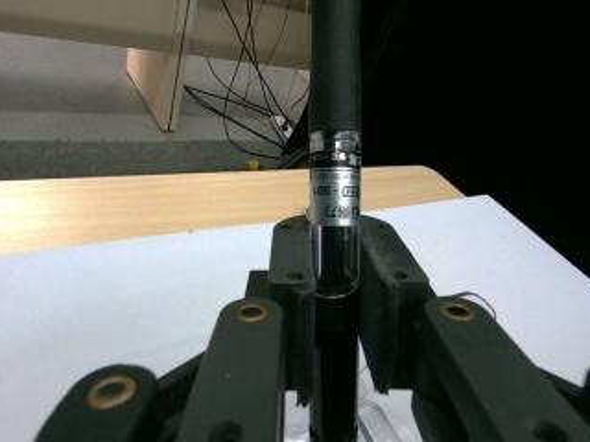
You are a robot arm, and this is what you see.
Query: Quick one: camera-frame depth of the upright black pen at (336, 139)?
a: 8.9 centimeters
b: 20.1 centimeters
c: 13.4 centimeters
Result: a: 8.9 centimeters
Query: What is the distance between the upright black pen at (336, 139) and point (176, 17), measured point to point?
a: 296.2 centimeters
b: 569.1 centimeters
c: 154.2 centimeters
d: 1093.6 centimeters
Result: c: 154.2 centimeters
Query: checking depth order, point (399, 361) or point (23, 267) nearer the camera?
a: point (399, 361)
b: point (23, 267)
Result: a: point (399, 361)
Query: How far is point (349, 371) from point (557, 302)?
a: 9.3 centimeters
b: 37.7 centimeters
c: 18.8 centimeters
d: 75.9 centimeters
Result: b: 37.7 centimeters
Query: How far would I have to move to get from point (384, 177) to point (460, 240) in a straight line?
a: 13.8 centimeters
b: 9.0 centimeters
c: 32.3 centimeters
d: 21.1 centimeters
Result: a: 13.8 centimeters
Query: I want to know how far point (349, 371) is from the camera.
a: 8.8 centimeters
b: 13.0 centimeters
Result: a: 8.8 centimeters
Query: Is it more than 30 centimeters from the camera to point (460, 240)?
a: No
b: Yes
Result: b: Yes
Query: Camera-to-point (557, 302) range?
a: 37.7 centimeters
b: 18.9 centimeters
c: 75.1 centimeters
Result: a: 37.7 centimeters
